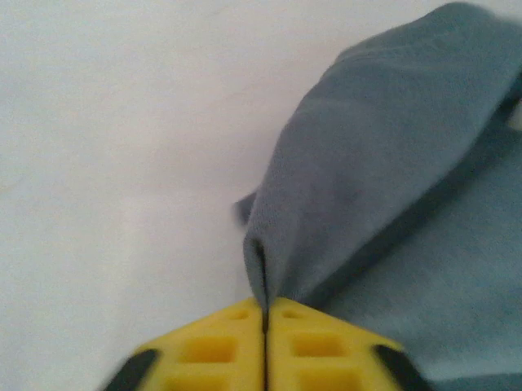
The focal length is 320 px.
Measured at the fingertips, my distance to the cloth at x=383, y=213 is 4.4 in.
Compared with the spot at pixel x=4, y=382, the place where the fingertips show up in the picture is higher.
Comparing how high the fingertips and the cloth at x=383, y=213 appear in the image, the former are lower.
